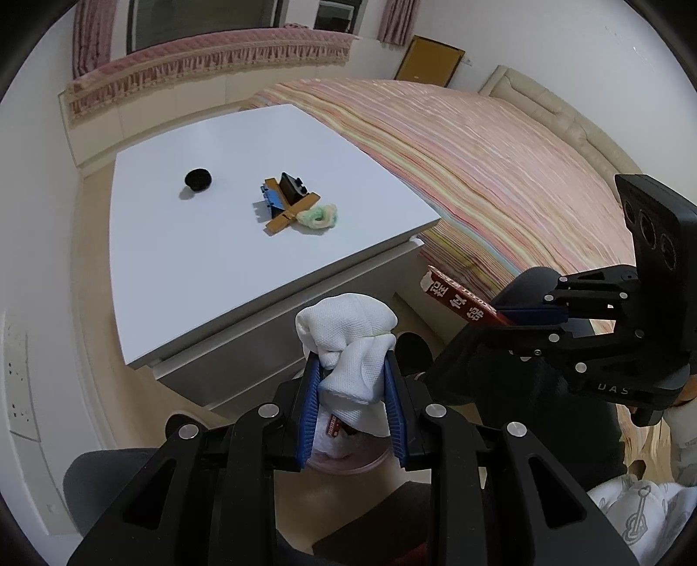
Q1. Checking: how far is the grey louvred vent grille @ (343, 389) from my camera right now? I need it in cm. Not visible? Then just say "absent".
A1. absent

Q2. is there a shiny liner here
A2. No

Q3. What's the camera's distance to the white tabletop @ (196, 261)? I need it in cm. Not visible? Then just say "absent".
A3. I'd estimate 19.9 centimetres.

